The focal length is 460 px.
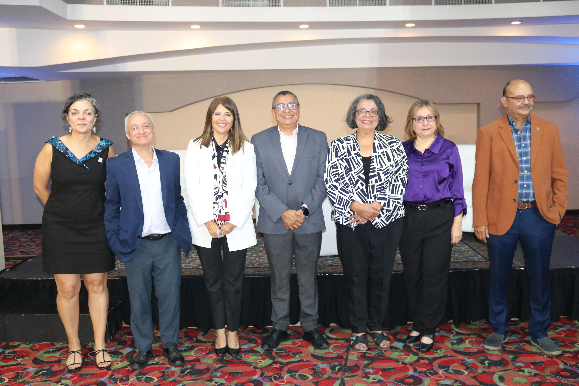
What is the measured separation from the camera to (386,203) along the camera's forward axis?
9.08ft

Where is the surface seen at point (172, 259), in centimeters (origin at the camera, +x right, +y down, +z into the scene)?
(-72, 41, 284)

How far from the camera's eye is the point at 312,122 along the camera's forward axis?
23.9ft

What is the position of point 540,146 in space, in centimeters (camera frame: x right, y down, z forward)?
(152, -28, 282)

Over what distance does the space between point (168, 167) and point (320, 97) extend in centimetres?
476

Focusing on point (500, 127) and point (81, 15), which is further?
point (81, 15)

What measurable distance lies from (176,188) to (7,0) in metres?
3.44

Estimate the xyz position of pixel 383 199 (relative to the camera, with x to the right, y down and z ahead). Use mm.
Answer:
(562, 37, 2772)

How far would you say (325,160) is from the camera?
298cm

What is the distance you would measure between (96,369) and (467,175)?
386 centimetres

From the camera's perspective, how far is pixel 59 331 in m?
3.26

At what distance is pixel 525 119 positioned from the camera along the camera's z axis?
2880 millimetres

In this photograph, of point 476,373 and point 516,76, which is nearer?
point 476,373

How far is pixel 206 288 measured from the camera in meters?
3.34

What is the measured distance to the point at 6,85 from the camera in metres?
7.43

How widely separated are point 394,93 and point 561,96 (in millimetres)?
2665

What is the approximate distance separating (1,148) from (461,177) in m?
7.45

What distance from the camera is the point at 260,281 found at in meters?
3.50

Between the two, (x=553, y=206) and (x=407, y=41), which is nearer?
(x=553, y=206)

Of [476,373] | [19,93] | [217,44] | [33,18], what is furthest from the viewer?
[19,93]

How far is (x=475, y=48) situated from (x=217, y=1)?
12.6 ft

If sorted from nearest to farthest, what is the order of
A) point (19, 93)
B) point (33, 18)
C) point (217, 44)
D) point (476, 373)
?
point (476, 373)
point (33, 18)
point (217, 44)
point (19, 93)

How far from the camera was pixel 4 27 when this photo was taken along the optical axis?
6039 millimetres
